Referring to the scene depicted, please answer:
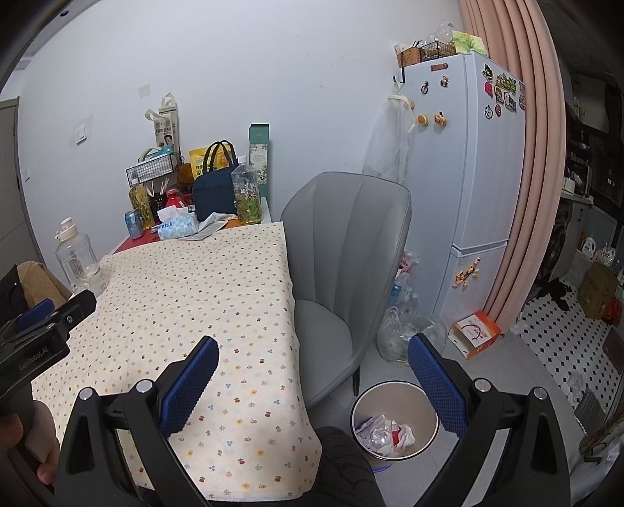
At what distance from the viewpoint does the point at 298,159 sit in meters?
1.106

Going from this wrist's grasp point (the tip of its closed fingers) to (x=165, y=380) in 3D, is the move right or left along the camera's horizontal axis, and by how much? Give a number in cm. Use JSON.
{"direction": "left", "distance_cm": 5.4}

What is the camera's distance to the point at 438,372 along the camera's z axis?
7.7cm

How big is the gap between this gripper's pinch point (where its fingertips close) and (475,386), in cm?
8.8

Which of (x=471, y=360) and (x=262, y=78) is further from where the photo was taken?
(x=471, y=360)

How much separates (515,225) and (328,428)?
1264mm

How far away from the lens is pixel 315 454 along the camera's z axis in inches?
9.43

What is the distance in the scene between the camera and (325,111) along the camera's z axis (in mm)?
1002

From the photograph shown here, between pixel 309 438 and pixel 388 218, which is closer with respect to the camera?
pixel 309 438

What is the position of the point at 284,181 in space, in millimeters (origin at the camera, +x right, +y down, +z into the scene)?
(-138, -436, 1152)

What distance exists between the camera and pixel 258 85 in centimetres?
87.2

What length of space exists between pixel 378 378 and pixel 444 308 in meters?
0.479

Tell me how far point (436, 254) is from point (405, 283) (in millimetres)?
231

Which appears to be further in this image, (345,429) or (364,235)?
(345,429)

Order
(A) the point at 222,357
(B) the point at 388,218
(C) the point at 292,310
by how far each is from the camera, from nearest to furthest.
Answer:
(A) the point at 222,357, (C) the point at 292,310, (B) the point at 388,218

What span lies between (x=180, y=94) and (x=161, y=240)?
0.756 m

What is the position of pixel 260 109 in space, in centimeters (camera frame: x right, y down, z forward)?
(-24.2, -75.2, 93.9)

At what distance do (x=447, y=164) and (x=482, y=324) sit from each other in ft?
2.985

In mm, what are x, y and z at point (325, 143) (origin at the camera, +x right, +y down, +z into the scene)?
(67, -621, 1089)

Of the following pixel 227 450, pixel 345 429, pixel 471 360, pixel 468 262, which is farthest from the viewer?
pixel 471 360

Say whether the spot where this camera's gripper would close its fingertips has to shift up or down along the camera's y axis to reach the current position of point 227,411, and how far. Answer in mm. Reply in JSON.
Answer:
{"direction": "down", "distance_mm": 149}

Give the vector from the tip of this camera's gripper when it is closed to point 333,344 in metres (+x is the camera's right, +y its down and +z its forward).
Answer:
(0.066, 0.203, 0.583)

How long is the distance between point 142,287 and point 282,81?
1.058 meters

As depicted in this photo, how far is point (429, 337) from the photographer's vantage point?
0.949m

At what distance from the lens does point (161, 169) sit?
85.9cm

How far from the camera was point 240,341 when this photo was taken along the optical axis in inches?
14.23

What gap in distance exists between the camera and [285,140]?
3.431ft
